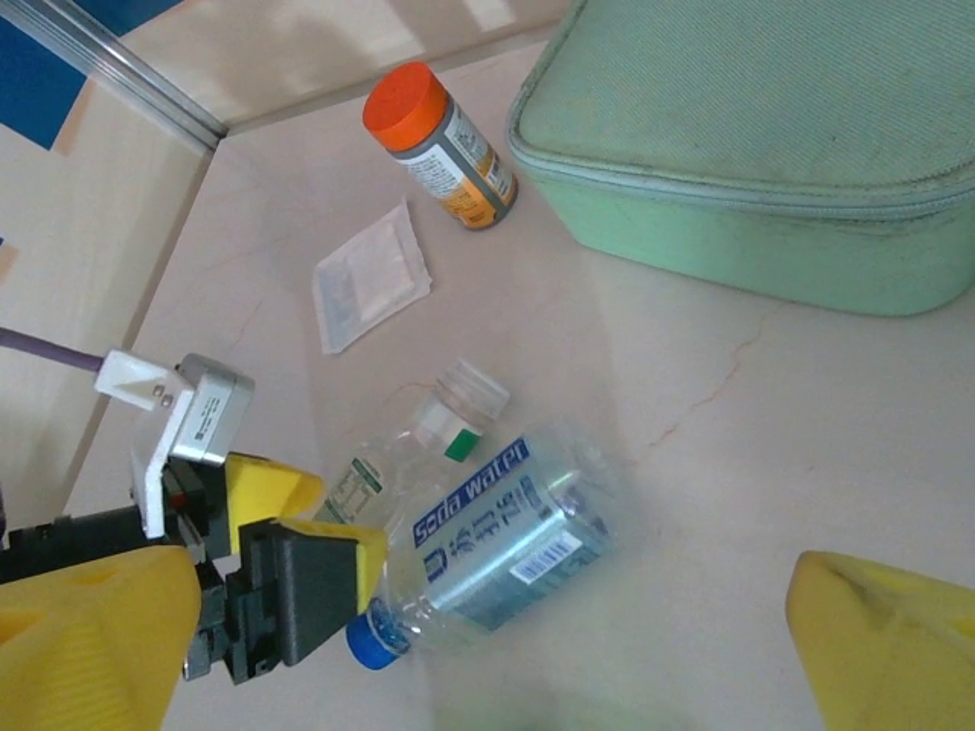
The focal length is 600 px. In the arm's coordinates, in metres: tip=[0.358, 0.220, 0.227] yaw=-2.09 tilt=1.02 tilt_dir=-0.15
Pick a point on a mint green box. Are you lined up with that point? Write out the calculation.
Mint green box: pixel (762, 137)
Where the gripper would land, going straight down: (738, 629)
Offset right in the image: about 0.055 m
Offset up in the image: about 0.174 m
Image right, in the arm's axes = (cos(yaw), sin(yaw)) = (cos(-2.09), sin(-2.09)) = (-0.496, -0.868)
Image up, in the arm's axes = (-sin(yaw), cos(yaw)) = (0.868, -0.496)
Move = offset right * image right + offset up * image up = 0.055 * (-0.496, -0.868) + 0.174 * (0.868, -0.496) = (0.124, -0.134) m
New position = tip + move = (0.358, 0.220) + (0.124, -0.134) = (0.482, 0.086) m
Distance to move = sqrt(0.124^2 + (-0.134)^2) = 0.183 m
Lined up (within 0.02 m)? 0.183 >= 0.02, so no
